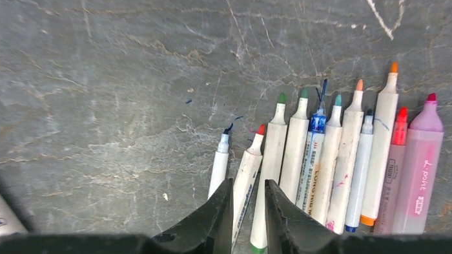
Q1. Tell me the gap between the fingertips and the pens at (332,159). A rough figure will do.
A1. 7cm

